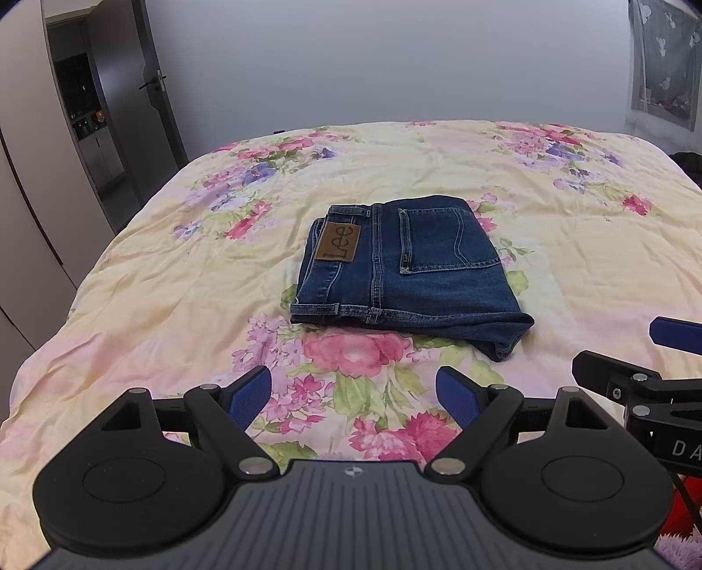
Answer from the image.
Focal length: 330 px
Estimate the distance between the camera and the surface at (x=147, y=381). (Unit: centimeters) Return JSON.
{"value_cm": 32.2}
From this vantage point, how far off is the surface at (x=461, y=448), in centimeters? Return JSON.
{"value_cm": 6.6}
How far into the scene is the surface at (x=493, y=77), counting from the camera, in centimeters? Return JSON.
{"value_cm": 155.0}
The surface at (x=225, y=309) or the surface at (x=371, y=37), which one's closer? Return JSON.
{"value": "surface at (x=225, y=309)"}
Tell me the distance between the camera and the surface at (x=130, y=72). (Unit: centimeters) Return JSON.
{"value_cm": 149.8}
